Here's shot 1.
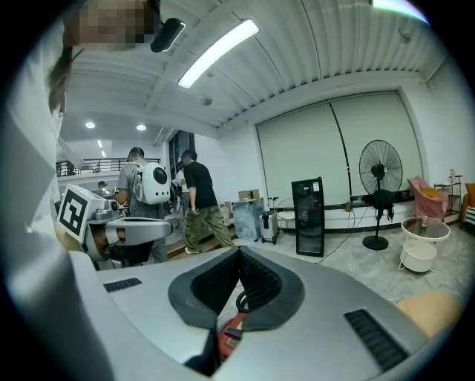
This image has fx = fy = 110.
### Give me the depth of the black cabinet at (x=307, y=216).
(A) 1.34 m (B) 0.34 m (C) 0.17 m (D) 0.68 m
(A)

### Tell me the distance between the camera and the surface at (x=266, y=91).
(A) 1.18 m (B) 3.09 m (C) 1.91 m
(C)

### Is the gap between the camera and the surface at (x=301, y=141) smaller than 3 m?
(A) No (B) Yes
(B)

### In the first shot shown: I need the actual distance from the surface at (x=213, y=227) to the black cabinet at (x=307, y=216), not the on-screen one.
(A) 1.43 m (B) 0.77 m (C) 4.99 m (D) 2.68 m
(A)

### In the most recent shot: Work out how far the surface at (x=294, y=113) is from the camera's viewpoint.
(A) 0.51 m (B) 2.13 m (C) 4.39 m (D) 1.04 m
(B)

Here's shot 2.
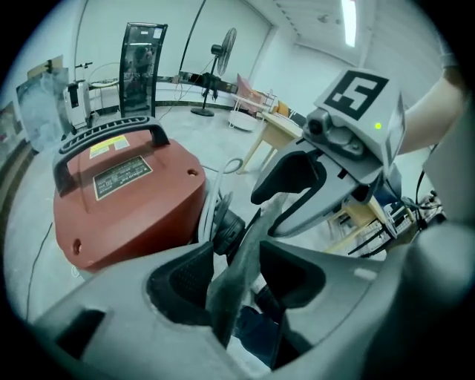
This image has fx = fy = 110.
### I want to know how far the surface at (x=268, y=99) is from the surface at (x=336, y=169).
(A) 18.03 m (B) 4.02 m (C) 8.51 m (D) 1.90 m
(B)

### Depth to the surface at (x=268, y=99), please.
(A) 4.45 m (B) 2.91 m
(B)

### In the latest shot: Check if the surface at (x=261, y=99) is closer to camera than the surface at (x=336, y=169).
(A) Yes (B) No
(B)

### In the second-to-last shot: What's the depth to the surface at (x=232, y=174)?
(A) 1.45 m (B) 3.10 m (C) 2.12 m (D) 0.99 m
(B)

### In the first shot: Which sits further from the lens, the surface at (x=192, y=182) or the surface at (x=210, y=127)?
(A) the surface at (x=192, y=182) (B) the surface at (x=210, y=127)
(B)

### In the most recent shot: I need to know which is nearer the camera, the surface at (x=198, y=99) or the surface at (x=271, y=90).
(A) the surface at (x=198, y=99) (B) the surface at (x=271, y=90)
(A)

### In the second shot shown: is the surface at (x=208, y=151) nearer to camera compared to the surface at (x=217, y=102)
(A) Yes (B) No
(A)

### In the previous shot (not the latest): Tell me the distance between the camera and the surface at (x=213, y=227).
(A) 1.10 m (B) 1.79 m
(B)

